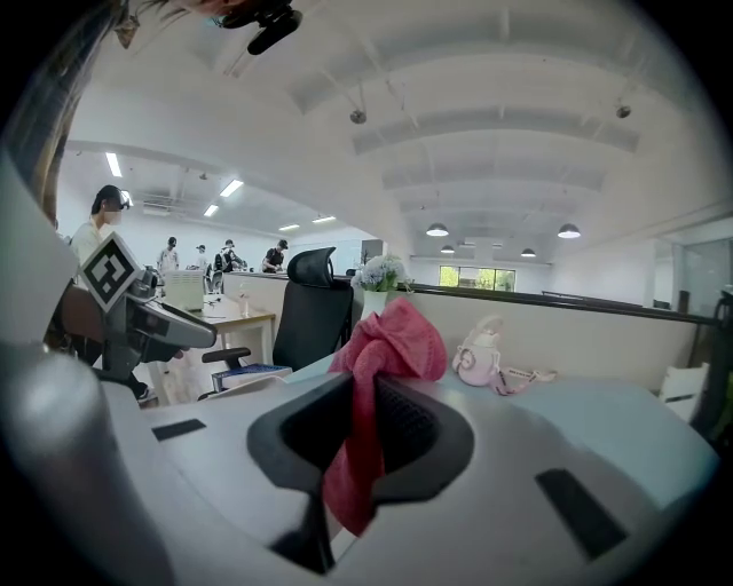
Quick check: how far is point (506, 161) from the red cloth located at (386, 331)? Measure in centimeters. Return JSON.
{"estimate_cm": 418}

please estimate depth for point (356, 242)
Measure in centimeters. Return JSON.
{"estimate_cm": 542}

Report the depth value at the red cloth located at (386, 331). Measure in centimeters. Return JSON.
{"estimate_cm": 11}

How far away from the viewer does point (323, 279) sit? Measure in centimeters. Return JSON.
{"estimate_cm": 66}

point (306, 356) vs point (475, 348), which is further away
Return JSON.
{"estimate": "point (306, 356)"}

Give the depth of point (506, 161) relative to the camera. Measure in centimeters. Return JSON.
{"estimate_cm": 228}

